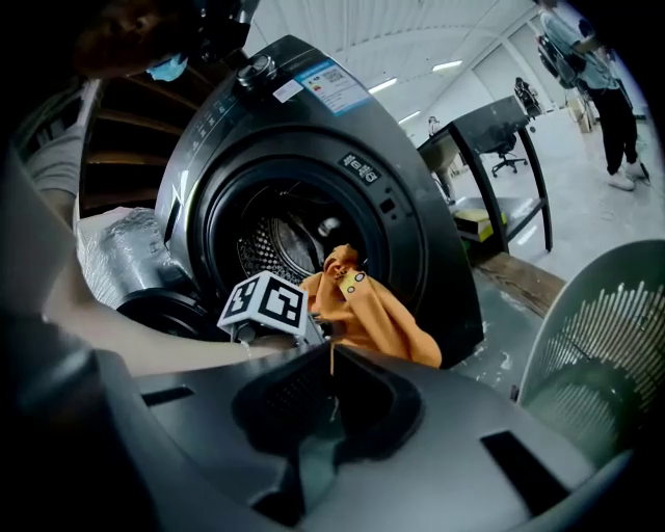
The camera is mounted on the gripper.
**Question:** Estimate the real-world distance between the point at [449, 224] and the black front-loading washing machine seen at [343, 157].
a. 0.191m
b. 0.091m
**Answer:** a

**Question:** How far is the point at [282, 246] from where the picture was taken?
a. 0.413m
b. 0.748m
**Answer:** b

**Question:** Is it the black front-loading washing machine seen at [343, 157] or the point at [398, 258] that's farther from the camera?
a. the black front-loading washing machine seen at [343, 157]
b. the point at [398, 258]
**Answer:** b

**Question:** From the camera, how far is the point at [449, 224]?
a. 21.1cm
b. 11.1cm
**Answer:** a

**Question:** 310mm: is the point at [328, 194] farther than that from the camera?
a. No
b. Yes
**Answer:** a

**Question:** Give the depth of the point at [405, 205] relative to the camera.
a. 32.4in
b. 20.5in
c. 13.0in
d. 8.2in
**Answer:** d

